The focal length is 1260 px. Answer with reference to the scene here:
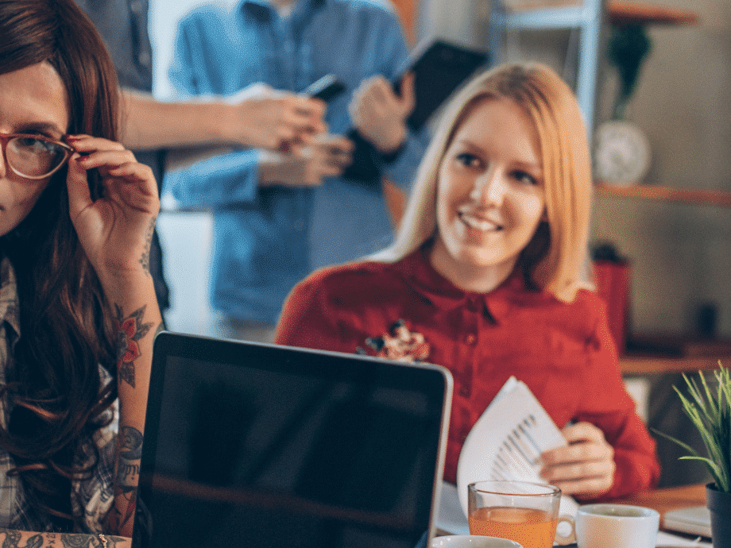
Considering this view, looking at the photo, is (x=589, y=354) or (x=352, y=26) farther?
(x=352, y=26)

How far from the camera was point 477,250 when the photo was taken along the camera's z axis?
1.93m

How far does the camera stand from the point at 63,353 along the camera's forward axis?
1.36 m

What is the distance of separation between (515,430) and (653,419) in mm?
2372

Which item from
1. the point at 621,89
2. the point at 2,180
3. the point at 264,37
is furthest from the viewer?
the point at 621,89

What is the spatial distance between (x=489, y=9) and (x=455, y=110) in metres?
1.72

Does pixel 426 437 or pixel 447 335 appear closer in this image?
pixel 426 437

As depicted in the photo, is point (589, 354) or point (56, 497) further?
point (589, 354)

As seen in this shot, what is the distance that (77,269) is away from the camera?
141 centimetres

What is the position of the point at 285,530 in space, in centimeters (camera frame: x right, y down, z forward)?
(-6, 19, 92)

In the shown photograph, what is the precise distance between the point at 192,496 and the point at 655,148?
3.48 m

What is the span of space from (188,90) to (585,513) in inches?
68.7

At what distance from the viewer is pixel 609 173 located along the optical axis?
386 centimetres

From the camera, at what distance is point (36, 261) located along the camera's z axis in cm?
141

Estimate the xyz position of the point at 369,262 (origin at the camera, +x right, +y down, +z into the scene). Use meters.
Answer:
(0.01, -0.02, 2.02)

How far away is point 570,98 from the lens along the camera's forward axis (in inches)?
80.0

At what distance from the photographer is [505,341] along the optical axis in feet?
6.38

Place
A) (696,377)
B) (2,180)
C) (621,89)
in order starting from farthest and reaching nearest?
(621,89), (696,377), (2,180)

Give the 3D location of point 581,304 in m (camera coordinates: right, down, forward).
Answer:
(0.35, 0.05, 2.04)

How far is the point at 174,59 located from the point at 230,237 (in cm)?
43

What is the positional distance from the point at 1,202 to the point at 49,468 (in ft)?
0.95

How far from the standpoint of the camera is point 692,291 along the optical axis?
4385 millimetres

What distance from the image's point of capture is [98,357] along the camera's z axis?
138cm
